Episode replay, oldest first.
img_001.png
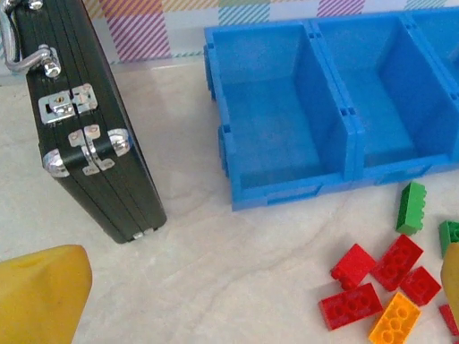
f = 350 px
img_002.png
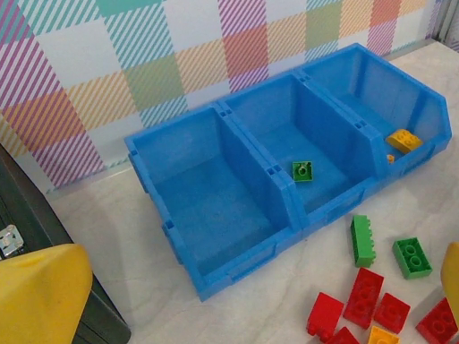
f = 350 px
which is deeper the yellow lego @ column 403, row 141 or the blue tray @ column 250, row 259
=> yellow lego
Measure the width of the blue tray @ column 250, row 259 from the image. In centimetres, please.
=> 24.8
